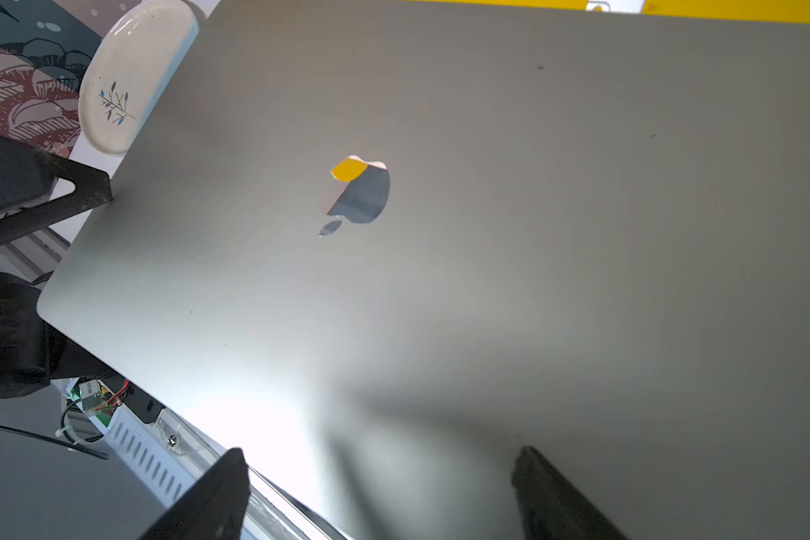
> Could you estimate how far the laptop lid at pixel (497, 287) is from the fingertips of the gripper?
2.6 in
